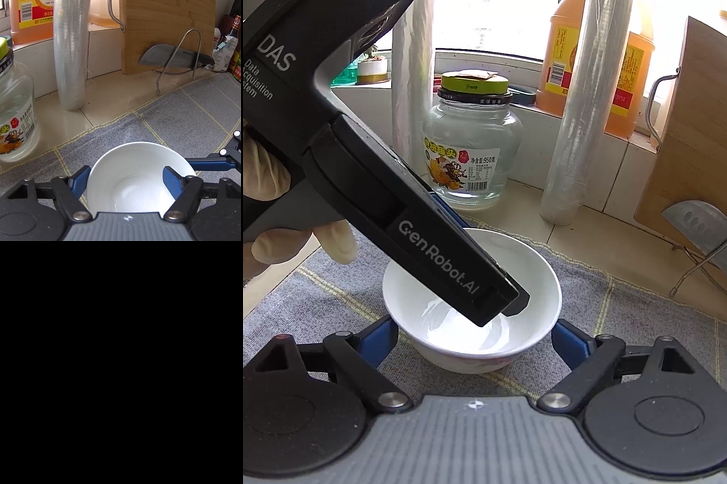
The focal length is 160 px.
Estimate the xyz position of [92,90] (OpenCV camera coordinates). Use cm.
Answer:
(-5.6, -5.9, 31.1)

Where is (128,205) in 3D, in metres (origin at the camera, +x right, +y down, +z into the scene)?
(0.007, 0.087, 0.148)

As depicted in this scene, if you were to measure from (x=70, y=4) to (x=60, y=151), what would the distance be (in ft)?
0.634

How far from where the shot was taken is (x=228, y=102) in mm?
374

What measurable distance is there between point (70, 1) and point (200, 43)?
1.005 ft

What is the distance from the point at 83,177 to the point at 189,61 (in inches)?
13.76

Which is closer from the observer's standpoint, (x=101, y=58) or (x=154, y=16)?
(x=154, y=16)

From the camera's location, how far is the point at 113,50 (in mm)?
323

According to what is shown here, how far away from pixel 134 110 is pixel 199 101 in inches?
6.85

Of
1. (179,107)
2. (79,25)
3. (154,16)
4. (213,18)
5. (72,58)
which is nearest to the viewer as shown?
(79,25)

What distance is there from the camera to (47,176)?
0.599 ft

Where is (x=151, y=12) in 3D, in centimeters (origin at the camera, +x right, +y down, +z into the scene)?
(5.2, -19.0, 22.7)

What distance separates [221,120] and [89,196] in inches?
12.77

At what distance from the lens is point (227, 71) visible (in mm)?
524

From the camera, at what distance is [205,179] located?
0.211 meters

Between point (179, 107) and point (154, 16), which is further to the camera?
point (179, 107)

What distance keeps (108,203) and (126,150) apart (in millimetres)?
57

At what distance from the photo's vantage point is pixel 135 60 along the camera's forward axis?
0.258 metres

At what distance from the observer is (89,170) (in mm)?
134

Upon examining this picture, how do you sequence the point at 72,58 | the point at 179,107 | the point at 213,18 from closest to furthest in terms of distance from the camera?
the point at 72,58, the point at 179,107, the point at 213,18

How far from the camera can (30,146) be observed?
201 mm

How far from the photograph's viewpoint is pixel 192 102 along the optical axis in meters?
0.335

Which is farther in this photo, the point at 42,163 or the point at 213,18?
the point at 213,18
